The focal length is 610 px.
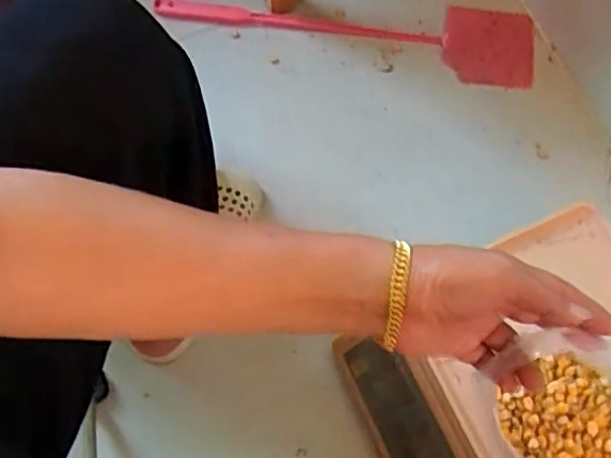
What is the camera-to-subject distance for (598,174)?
0.75m

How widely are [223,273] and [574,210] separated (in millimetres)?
435

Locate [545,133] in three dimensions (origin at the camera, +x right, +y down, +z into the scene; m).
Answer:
(0.318, -0.126, 0.780)

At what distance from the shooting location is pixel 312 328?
0.34 meters

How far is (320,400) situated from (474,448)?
189mm

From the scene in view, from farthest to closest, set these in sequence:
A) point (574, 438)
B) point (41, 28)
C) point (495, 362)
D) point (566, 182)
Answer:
point (566, 182) → point (574, 438) → point (495, 362) → point (41, 28)

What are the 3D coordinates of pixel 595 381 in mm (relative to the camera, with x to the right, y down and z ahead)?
(268, 141, 542)

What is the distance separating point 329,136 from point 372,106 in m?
0.07

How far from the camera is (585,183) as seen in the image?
752 millimetres

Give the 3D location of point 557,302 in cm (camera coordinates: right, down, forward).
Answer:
(14.1, 4.1, 33.0)

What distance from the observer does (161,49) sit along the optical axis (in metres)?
0.34

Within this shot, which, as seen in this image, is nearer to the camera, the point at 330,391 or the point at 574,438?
the point at 574,438

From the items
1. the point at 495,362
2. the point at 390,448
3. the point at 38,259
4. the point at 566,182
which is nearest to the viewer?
the point at 38,259

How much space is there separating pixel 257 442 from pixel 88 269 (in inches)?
17.20

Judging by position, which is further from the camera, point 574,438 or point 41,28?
point 574,438

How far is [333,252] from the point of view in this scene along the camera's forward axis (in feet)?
1.08

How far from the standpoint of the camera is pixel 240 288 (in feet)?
1.04

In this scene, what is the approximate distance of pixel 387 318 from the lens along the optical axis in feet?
1.11

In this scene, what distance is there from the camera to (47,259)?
29.1 centimetres

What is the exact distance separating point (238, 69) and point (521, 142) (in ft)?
1.30

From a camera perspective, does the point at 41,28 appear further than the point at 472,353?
No

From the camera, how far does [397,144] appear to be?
31.42 inches

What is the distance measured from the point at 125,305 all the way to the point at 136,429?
430mm
